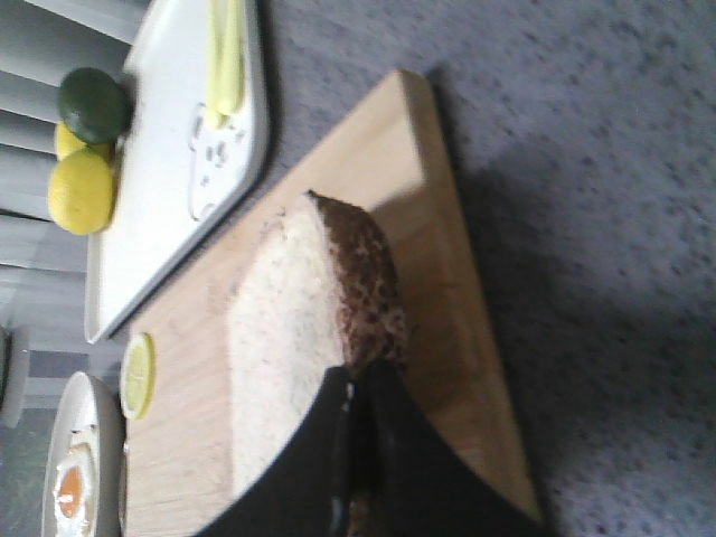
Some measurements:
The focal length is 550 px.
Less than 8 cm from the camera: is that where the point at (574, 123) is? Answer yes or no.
No.

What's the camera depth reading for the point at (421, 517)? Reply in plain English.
The estimated depth of the point at (421, 517) from the camera is 6.4 cm.

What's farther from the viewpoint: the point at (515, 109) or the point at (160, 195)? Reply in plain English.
Of the two, the point at (515, 109) and the point at (160, 195), the farther is the point at (160, 195).

